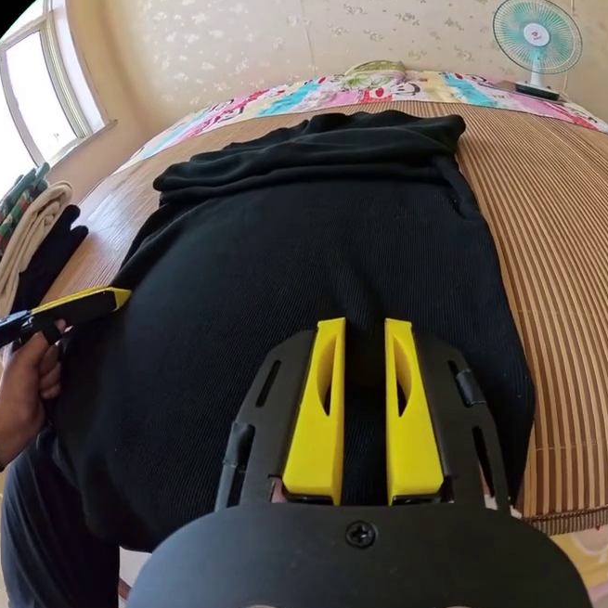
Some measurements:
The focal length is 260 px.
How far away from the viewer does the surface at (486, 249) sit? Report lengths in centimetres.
17.4

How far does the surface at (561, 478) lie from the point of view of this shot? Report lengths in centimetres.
7.6

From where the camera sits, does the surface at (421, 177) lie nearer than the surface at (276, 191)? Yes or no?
yes

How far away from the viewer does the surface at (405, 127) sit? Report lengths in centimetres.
31.0

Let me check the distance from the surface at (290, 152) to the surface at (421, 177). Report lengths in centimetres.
17.9

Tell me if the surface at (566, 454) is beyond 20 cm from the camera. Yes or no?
no

